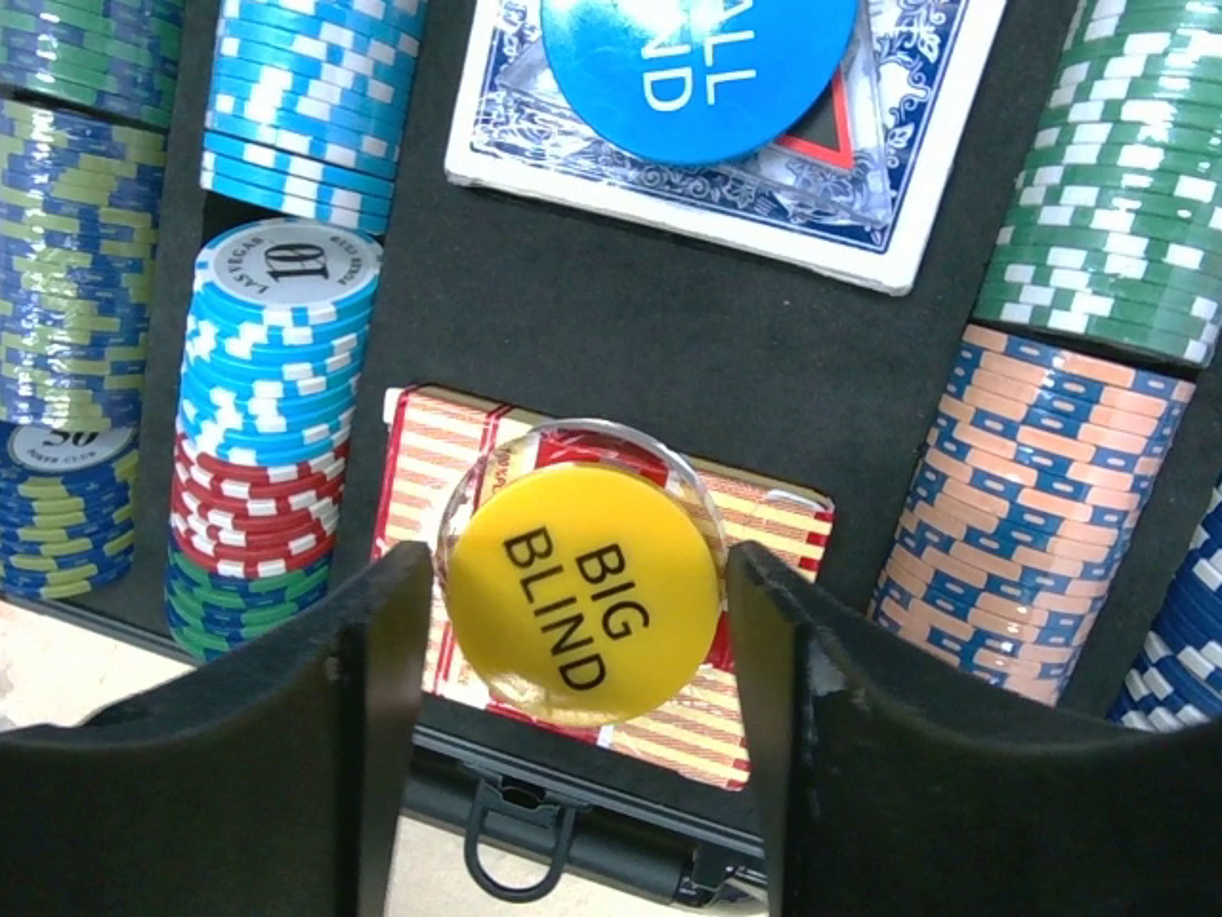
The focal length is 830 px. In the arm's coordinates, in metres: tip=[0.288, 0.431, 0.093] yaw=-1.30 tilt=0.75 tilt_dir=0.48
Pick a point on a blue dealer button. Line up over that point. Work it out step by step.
Blue dealer button: at (699, 48)
Spot straight below the gripper: (581, 554)
Gap right in the picture ≈ 0.021 m
Gap up in the picture ≈ 0.083 m
Picture right, in the arm's axes = (cos(yaw), sin(yaw)) = (cos(-1.30), sin(-1.30)) = (0.267, -0.964)
Picture up, in the arm's axes = (-sin(yaw), cos(yaw)) = (0.964, 0.267)
Move = gap right × picture right + gap up × picture up = 0.021 × (0.267, -0.964) + 0.083 × (0.964, 0.267) = (0.086, 0.002) m
New position = tip + move = (0.288, 0.431) + (0.086, 0.002) = (0.374, 0.433) m
Length of the move = √(0.086² + 0.002²) = 0.086 m
Lined up before the move (within 0.02 m)? 0.086 ≥ 0.02, so no
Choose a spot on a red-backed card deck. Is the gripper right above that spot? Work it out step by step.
Red-backed card deck: at (432, 449)
Spot straight below the gripper: (581, 554)
Gap right in the picture ≈ -0.033 m
Gap up in the picture ≈ 0.016 m
Picture right, in the arm's axes = (cos(yaw), sin(yaw)) = (cos(-1.30), sin(-1.30)) = (0.267, -0.964)
Picture up, in the arm's axes = (-sin(yaw), cos(yaw)) = (0.964, 0.267)
Move = gap right × picture right + gap up × picture up = -0.033 × (0.267, -0.964) + 0.016 × (0.964, 0.267) = (0.007, 0.036) m
New position = tip + move = (0.288, 0.431) + (0.007, 0.036) = (0.295, 0.467) m
Length of the move = √(0.007² + 0.036²) = 0.037 m
Lined up (within 0.02 m)? 0.037 ≥ 0.02, so no
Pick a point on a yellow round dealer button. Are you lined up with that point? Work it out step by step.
Yellow round dealer button: at (585, 593)
Spot straight below the gripper: (581, 554)
Gap right in the picture ≈ 0.001 m
Gap up in the picture ≈ -0.008 m
Picture right, in the arm's axes = (cos(yaw), sin(yaw)) = (cos(-1.30), sin(-1.30)) = (0.267, -0.964)
Picture up, in the arm's axes = (-sin(yaw), cos(yaw)) = (0.964, 0.267)
Move = gap right × picture right + gap up × picture up = 0.001 × (0.267, -0.964) + (-0.008) × (0.964, 0.267) = (-0.007, -0.003) m
New position = tip + move = (0.288, 0.431) + (-0.007, -0.003) = (0.281, 0.428) m
Length of the move = √((-0.007)² + (-0.003)²) = 0.008 m
Lined up (within 0.02 m)? 0.008 < 0.02, so yes
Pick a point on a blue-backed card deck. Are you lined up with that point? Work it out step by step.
Blue-backed card deck: at (527, 134)
Spot straight below the gripper: (581, 554)
Gap right in the picture ≈ -0.012 m
Gap up in the picture ≈ 0.076 m
Picture right, in the arm's axes = (cos(yaw), sin(yaw)) = (cos(-1.30), sin(-1.30)) = (0.267, -0.964)
Picture up, in the arm's axes = (-sin(yaw), cos(yaw)) = (0.964, 0.267)
Move = gap right × picture right + gap up × picture up = -0.012 × (0.267, -0.964) + 0.076 × (0.964, 0.267) = (0.070, 0.032) m
New position = tip + move = (0.288, 0.431) + (0.070, 0.032) = (0.358, 0.463) m
Length of the move = √(0.070² + 0.032²) = 0.077 m
Lined up (within 0.02 m)? 0.077 ≥ 0.02, so no
